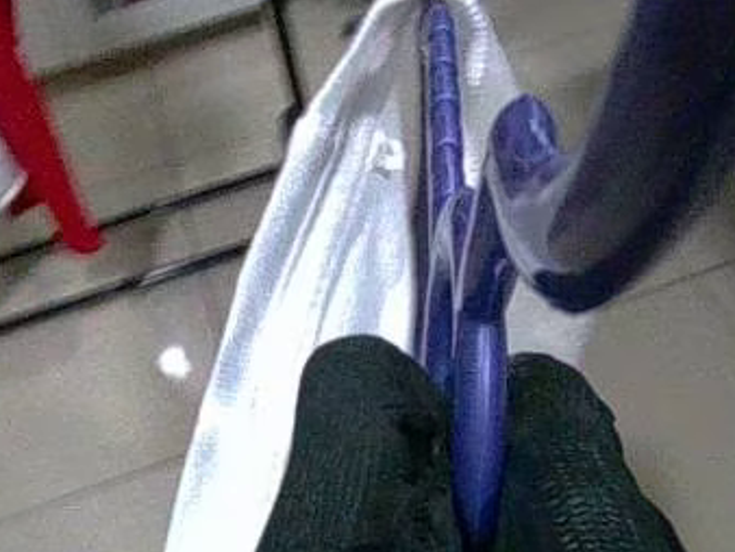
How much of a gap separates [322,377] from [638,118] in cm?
3.5

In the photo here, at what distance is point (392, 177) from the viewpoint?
152 mm

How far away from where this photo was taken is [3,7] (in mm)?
843

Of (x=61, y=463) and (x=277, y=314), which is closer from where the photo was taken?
(x=277, y=314)

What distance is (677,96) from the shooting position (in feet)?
0.194

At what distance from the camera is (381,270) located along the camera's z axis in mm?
147

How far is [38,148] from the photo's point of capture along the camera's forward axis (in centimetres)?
90.2

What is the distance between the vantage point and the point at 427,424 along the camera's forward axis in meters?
0.071

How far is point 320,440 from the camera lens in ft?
0.230

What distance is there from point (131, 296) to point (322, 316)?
1.011m

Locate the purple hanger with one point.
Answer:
(468, 255)

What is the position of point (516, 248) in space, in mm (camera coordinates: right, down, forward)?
(11, -2, 64)

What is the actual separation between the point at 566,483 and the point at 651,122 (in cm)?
2.8

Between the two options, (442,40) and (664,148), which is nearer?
(664,148)

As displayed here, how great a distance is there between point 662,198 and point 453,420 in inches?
1.03

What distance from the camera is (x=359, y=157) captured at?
0.154 meters

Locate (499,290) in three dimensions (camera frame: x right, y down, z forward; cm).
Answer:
(1.2, 0.1, 8.0)

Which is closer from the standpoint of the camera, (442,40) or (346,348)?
(346,348)
